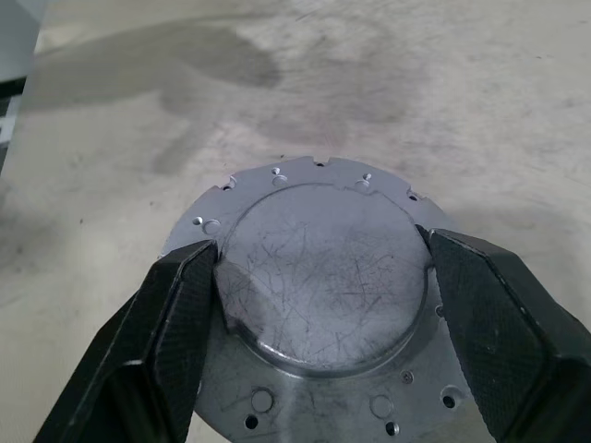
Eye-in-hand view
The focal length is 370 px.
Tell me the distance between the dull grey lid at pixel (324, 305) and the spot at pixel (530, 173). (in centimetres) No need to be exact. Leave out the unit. 13
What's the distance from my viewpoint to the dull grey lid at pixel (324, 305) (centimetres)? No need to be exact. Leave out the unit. 9
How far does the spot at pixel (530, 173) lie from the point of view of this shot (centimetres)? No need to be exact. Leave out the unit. 16
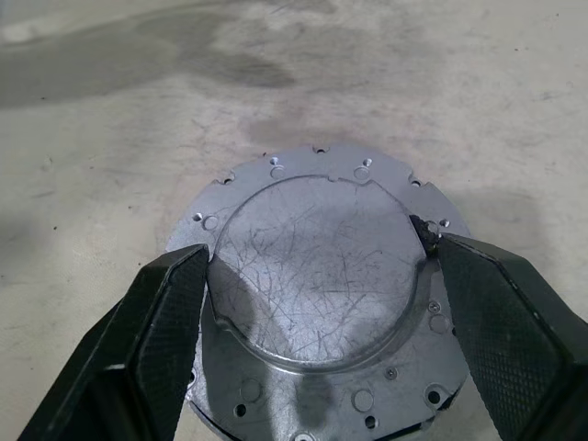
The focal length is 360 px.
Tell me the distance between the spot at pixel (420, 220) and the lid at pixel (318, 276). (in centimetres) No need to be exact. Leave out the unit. 3
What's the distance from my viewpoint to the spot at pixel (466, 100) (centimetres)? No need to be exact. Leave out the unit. 19
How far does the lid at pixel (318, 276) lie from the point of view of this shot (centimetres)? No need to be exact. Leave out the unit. 10
